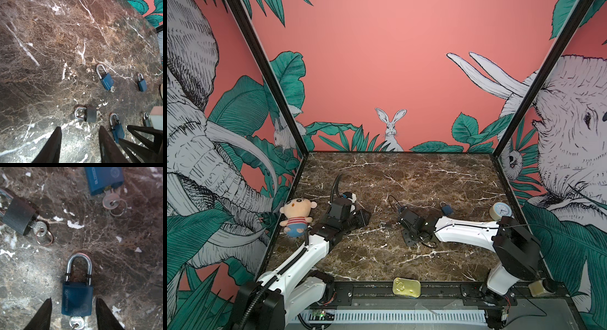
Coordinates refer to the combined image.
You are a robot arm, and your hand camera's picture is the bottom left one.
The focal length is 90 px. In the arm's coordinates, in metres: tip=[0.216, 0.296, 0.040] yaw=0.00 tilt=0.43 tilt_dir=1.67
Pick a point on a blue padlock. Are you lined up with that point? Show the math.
Blue padlock: pixel (77, 297)
Spot straight below the gripper: (72, 297)
Error right in the picture ~ 0.005 m
Error up in the picture ~ 0.000 m
Picture right, in the arm's axes = (cos(yaw), sin(yaw)) = (cos(0.00), sin(0.00)) = (1.000, 0.000)
Picture up, in the arm's axes = (-sin(yaw), cos(yaw)) = (0.000, 1.000)
Move = error right * picture right + error up * picture up = 0.005 * (1.000, 0.000) + 0.000 * (0.000, 1.000) = (0.005, 0.000) m
Goal = tip + move = (0.216, 0.296) + (0.005, 0.000) = (0.221, 0.296) m
Distance to move = sqrt(0.005**2 + 0.000**2) = 0.005 m
Lined up (within 0.02 m)? 0.005 < 0.02, so yes
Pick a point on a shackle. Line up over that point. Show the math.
Shackle: pixel (79, 254)
Spot straight below the gripper: (72, 297)
Error right in the picture ~ 0.009 m
Error up in the picture ~ 0.045 m
Picture right, in the arm's axes = (cos(yaw), sin(yaw)) = (cos(0.00), sin(0.00)) = (1.000, 0.000)
Picture up, in the arm's axes = (-sin(yaw), cos(yaw)) = (0.000, 1.000)
Move = error right * picture right + error up * picture up = 0.009 * (1.000, 0.000) + 0.045 * (0.000, 1.000) = (0.009, 0.045) m
Goal = tip + move = (0.216, 0.296) + (0.009, 0.045) = (0.225, 0.341) m
Distance to move = sqrt(0.009**2 + 0.045**2) = 0.046 m
Lined up before the move (within 0.02 m)? 0.046 >= 0.02, so no
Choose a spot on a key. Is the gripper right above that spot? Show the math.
Key: pixel (77, 322)
Spot straight below the gripper: (72, 297)
Error right in the picture ~ 0.005 m
Error up in the picture ~ -0.038 m
Picture right, in the arm's axes = (cos(yaw), sin(yaw)) = (cos(0.00), sin(0.00)) = (1.000, 0.000)
Picture up, in the arm's axes = (-sin(yaw), cos(yaw)) = (0.000, 1.000)
Move = error right * picture right + error up * picture up = 0.005 * (1.000, 0.000) + (-0.038) * (0.000, 1.000) = (0.005, -0.038) m
Goal = tip + move = (0.216, 0.296) + (0.005, -0.038) = (0.221, 0.258) m
Distance to move = sqrt(0.005**2 + (-0.038)**2) = 0.038 m
Lined up (within 0.02 m)? 0.038 >= 0.02, so no
